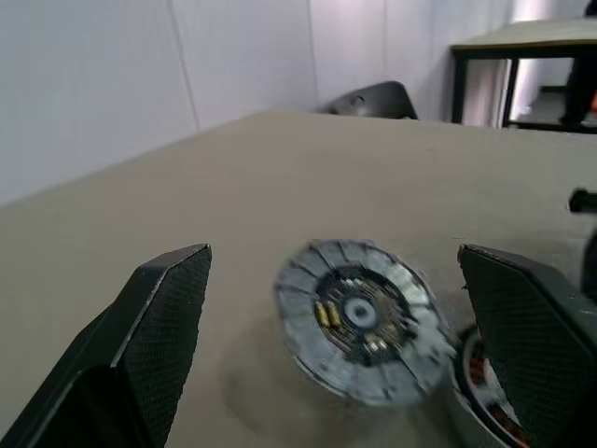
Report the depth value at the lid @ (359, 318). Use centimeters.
16.9

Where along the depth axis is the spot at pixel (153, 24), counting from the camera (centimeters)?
60.7

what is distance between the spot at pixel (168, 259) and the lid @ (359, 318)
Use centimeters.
10.8

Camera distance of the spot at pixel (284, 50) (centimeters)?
84.3

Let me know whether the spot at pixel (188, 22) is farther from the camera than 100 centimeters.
No

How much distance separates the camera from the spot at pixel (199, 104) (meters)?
0.710

